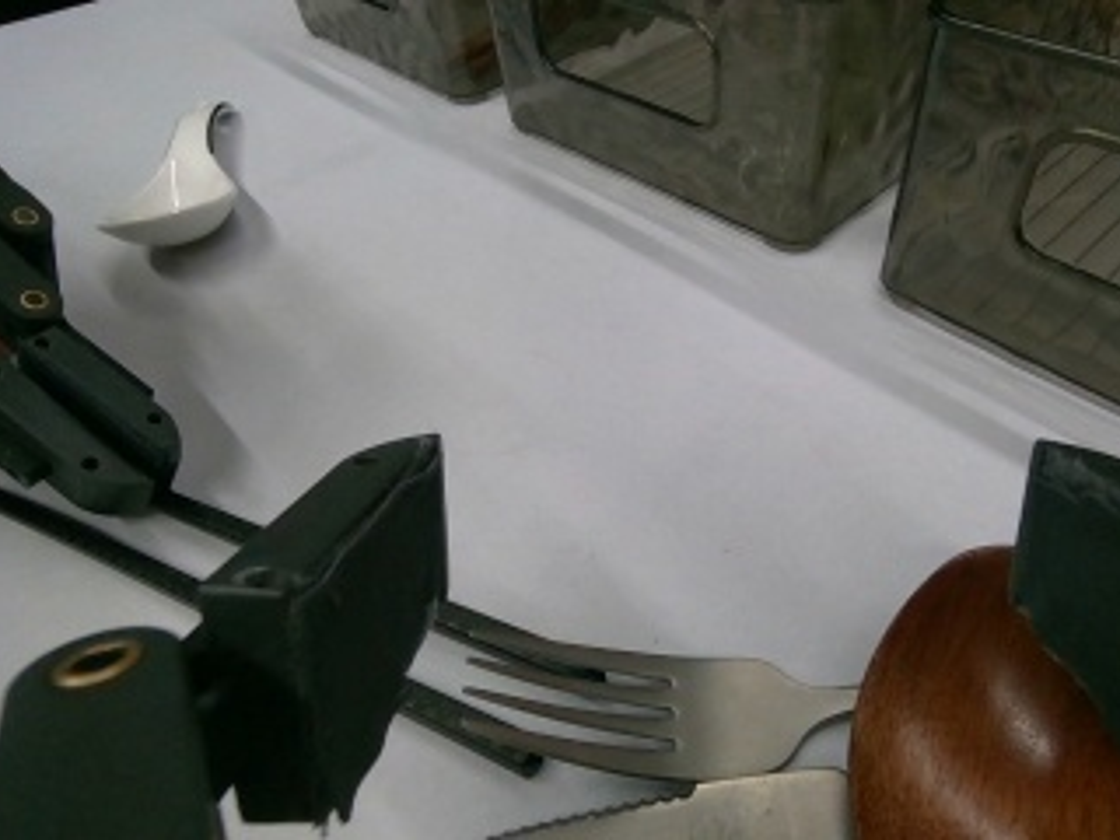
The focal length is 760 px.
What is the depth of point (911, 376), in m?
0.20
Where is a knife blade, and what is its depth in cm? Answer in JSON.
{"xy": [782, 806], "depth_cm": 13.0}
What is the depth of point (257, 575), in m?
0.06
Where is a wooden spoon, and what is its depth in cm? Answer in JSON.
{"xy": [985, 757], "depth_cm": 11.3}
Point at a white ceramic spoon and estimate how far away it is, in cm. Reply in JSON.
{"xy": [176, 208], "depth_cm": 26.4}
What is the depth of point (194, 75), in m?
0.37
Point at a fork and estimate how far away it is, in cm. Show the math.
Pixel: (712, 722)
Endpoints: (651, 774), (666, 656)
Apparent size = sqrt((666 - 651)**2 + (774 - 656)**2) = 119 px
True size ~ 2.2 cm
Depth = focal length * true size / apparent size = 760 * 2.2 / 119 = 14.1 cm
